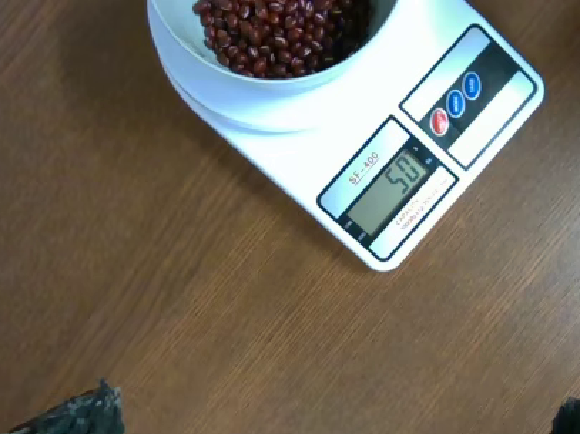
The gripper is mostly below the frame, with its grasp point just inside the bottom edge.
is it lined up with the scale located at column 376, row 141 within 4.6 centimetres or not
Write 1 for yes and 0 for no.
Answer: 1
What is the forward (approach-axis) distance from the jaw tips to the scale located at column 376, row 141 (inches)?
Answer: Approx. 7.9 inches.
